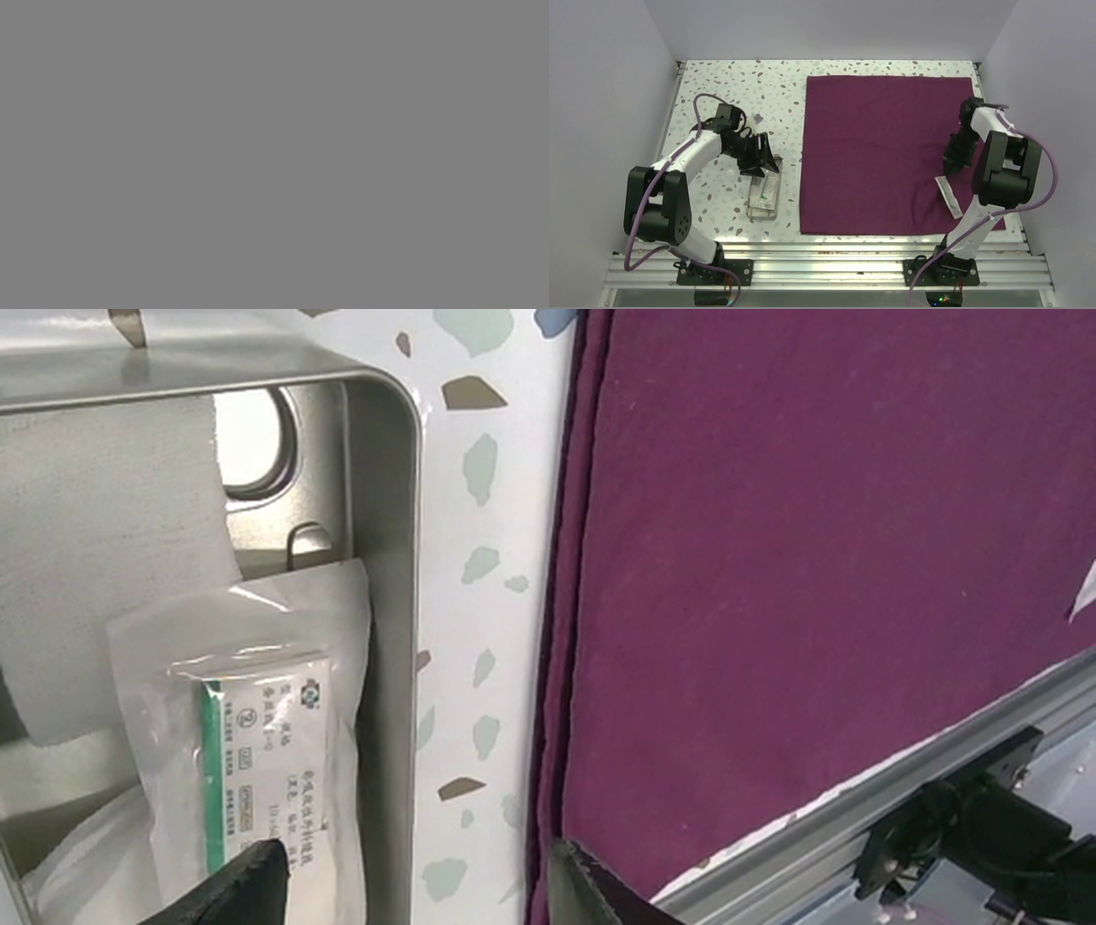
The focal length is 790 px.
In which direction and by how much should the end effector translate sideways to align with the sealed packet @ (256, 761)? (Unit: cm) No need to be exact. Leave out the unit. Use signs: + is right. -4
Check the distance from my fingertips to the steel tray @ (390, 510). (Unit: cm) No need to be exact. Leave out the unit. 7
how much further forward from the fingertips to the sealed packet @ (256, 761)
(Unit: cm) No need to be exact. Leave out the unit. 3
